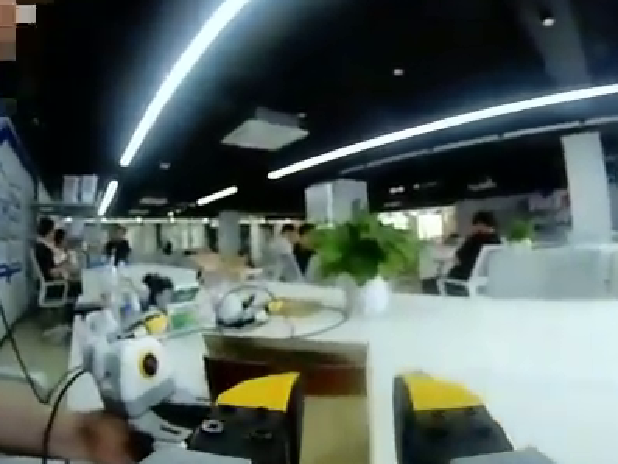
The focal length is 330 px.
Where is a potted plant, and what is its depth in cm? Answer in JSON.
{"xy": [365, 251], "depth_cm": 95.9}
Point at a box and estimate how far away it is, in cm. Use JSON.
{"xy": [337, 452], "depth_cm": 20.7}
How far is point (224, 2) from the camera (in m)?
1.65
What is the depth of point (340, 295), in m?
1.35
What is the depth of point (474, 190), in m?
5.06
